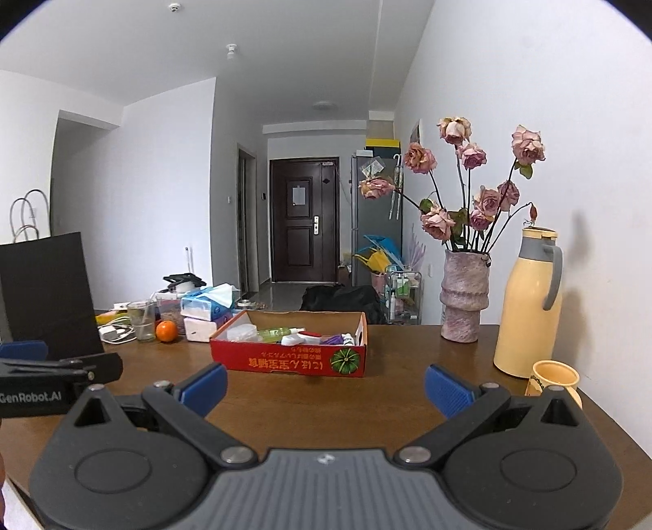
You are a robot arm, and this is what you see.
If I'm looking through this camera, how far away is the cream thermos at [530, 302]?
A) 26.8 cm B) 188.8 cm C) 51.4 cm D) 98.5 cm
C
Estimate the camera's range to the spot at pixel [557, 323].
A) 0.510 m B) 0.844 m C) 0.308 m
A
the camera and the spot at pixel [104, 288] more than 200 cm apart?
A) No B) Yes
B
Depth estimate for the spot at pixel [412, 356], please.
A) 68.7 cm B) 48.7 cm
A
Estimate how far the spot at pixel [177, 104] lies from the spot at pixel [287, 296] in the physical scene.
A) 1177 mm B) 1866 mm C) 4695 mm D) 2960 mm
D
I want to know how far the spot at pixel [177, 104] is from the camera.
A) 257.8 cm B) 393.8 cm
A
